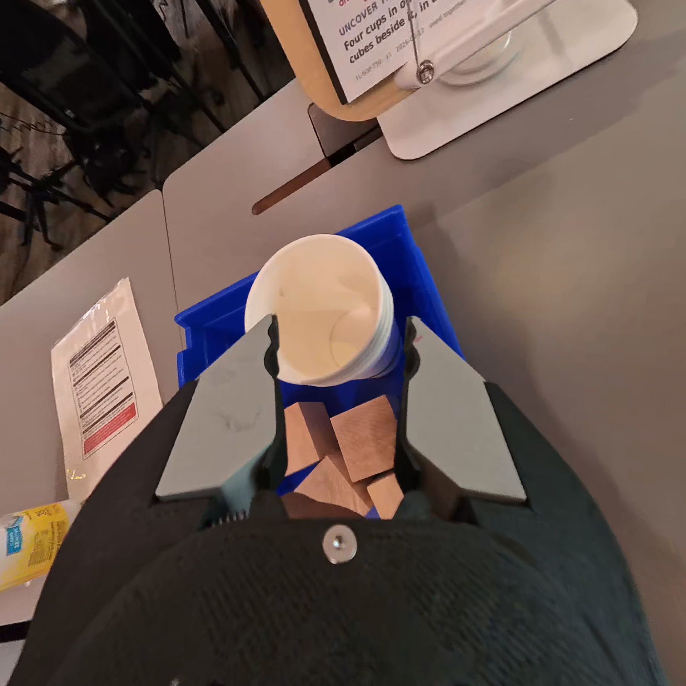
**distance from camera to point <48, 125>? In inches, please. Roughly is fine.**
about 103 inches

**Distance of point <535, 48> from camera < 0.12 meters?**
no

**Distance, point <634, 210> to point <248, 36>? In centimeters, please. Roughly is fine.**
about 243 centimeters

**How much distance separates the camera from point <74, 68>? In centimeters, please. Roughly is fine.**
about 121 centimeters

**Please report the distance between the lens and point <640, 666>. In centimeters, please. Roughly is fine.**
about 4 centimeters

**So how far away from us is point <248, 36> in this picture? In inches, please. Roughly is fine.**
about 68 inches

